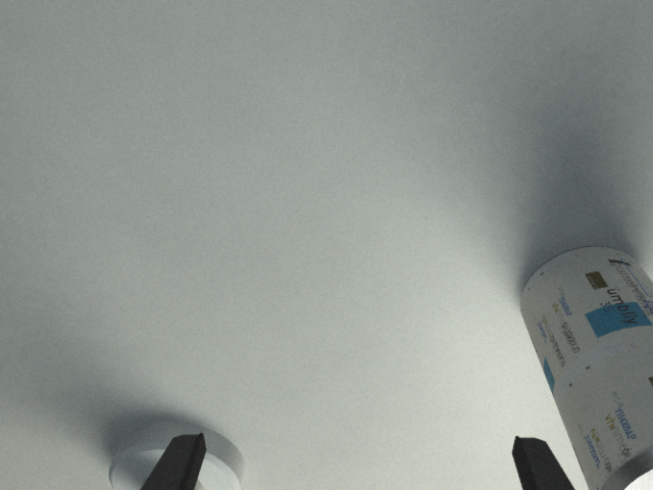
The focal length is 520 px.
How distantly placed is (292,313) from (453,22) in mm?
173

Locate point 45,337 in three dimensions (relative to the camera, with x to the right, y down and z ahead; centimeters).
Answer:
(-16.8, 5.5, 32.2)

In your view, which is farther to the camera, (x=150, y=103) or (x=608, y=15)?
(x=150, y=103)

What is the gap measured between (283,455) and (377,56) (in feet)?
0.913

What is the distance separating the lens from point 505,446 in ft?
1.152

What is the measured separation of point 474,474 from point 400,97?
0.280m

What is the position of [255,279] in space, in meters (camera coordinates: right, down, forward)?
(-0.039, 0.019, 0.288)

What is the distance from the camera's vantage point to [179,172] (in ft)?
0.842

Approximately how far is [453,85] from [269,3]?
3.31 inches

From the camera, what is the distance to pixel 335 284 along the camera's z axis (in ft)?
0.940

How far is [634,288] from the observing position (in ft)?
0.746

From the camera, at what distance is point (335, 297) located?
291 millimetres

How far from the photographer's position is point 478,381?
31.9 centimetres

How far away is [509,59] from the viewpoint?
0.712 ft

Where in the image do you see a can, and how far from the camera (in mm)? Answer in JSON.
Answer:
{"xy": [641, 383], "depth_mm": 186}

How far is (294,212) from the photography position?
0.264m
